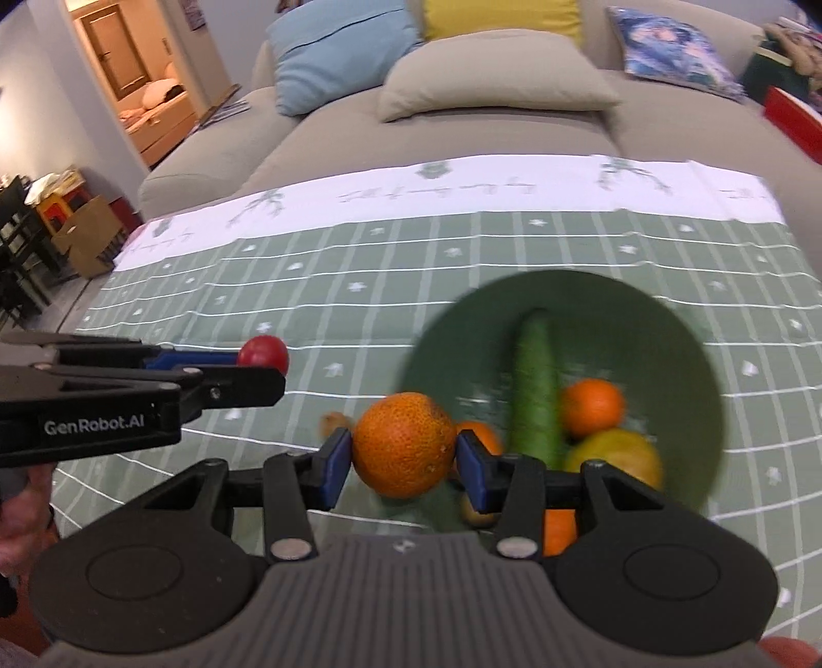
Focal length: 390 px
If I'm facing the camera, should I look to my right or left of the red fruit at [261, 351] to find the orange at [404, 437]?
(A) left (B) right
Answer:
A
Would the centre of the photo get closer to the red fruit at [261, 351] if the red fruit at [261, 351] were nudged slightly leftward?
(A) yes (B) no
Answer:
B
